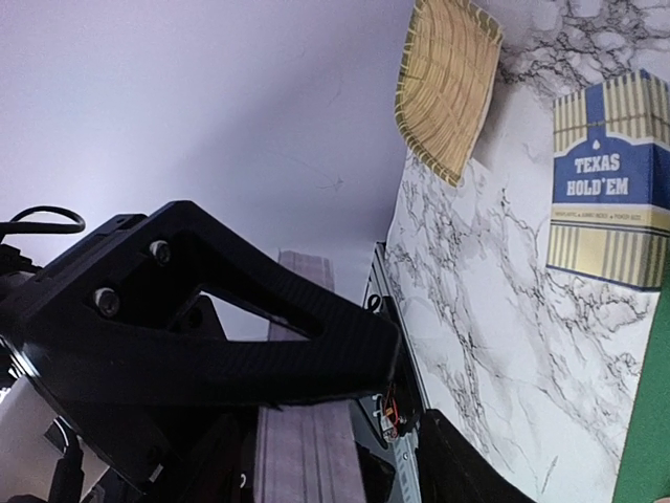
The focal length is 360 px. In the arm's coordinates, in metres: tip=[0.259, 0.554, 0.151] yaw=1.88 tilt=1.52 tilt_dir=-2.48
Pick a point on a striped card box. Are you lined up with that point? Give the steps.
Striped card box: pixel (610, 209)
Going straight down, the gripper lands at: (330, 432)
Gap right in the picture ≈ 0.045 m
Gap up in the picture ≈ 0.068 m
Picture right, in the arm's axes = (cos(yaw), sin(yaw)) = (cos(1.88), sin(1.88)) = (-0.304, 0.953)
Picture up, in the arm's axes = (-sin(yaw), cos(yaw)) = (-0.953, -0.304)
Move = gap right × picture right + gap up × picture up = 0.045 × (-0.304, 0.953) + 0.068 × (-0.953, -0.304) = (-0.078, 0.022) m
New position = tip + move = (0.259, 0.554) + (-0.078, 0.022) = (0.181, 0.576) m
Length of the move = √((-0.078)² + 0.022²) = 0.081 m
Lined up (within 0.02 m)? 0.081 ≥ 0.02, so no
